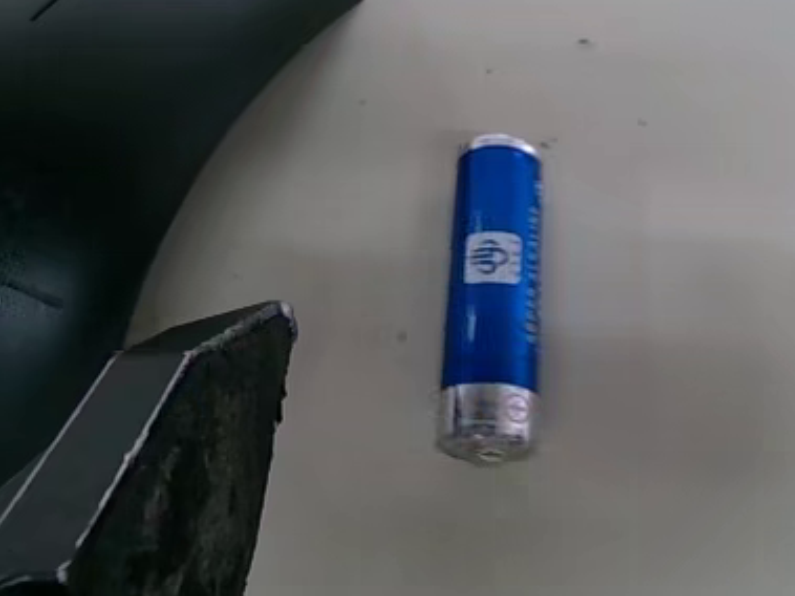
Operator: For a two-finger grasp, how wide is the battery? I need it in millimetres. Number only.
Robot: 14
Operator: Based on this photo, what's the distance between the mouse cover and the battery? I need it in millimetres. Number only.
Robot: 66
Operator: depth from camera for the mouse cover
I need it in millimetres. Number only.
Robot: 111
